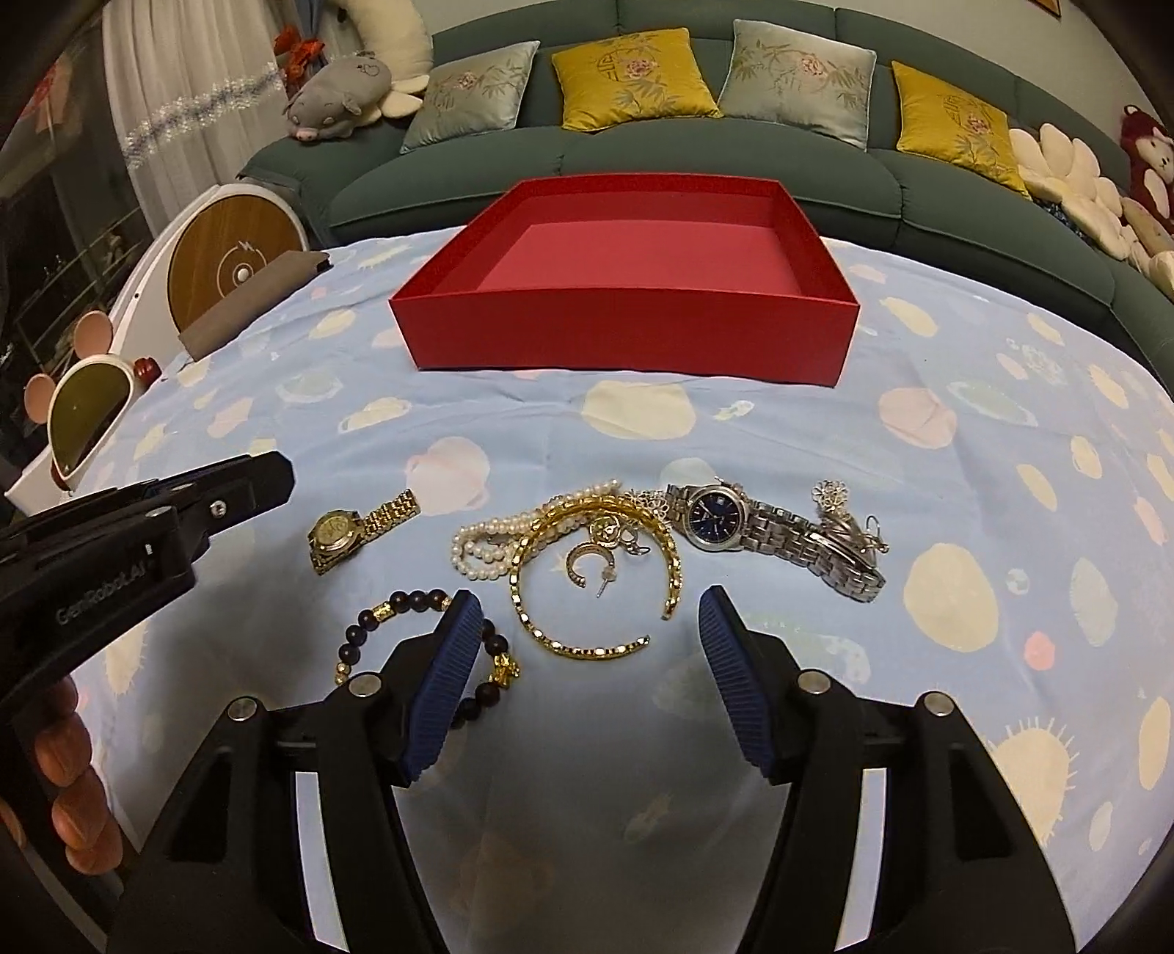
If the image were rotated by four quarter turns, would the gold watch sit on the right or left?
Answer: left
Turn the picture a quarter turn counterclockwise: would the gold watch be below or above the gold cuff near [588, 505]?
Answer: below
